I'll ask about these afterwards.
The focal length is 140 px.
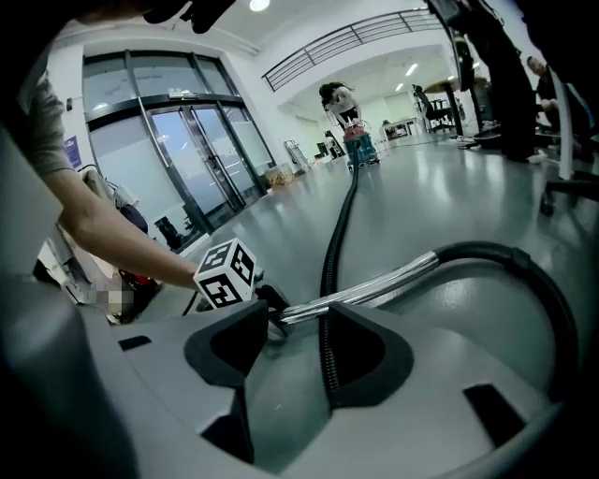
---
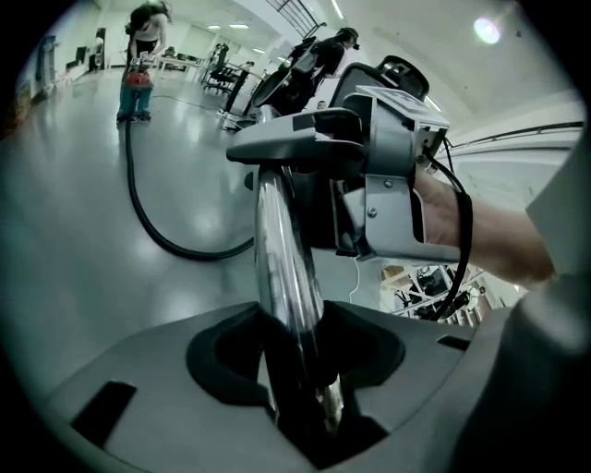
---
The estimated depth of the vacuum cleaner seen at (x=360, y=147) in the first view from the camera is 1.31m.
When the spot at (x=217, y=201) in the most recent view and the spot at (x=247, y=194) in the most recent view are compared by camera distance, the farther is the spot at (x=247, y=194) in the most recent view.
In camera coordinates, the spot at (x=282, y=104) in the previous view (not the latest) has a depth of 3.59m.
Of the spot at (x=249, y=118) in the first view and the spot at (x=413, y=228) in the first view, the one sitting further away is the spot at (x=249, y=118) in the first view.
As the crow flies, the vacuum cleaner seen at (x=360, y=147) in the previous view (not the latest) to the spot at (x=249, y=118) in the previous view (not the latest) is 3.46m.
